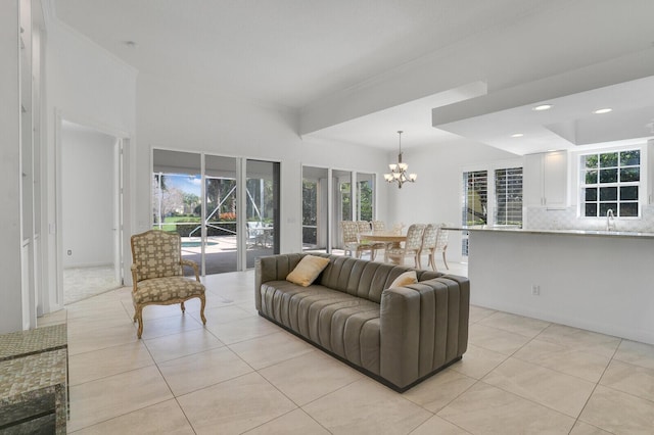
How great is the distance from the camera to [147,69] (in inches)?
201

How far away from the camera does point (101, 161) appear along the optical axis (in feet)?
23.3

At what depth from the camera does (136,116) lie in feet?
17.1

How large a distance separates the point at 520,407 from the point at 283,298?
213 centimetres

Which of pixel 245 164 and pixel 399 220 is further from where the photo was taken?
pixel 399 220

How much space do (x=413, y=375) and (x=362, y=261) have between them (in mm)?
1393

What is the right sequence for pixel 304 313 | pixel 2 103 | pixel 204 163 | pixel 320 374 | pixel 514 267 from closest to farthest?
pixel 2 103 < pixel 320 374 < pixel 304 313 < pixel 514 267 < pixel 204 163

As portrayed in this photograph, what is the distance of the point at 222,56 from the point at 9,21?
3120 mm

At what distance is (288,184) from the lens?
7129mm

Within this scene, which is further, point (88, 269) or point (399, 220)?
point (399, 220)

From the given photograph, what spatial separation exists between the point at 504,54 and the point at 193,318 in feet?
15.5

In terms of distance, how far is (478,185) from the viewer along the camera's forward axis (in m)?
7.44

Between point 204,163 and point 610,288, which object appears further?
point 204,163

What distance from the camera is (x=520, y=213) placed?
6598mm

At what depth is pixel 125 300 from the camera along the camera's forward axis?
14.5ft

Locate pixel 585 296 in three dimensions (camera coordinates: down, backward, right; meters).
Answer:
(0.85, -3.50, 2.78)

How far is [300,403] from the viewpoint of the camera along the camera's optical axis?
2.09 meters

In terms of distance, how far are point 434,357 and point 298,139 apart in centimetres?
578

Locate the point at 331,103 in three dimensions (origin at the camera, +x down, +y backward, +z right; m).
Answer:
(-2.21, -6.30, 0.09)

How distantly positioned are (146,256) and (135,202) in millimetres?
1911

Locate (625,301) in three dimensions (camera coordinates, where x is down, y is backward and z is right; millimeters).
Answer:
(845, -3258, 2994)

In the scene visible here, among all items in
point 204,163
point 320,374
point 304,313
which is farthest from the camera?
point 204,163

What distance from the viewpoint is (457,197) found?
779cm
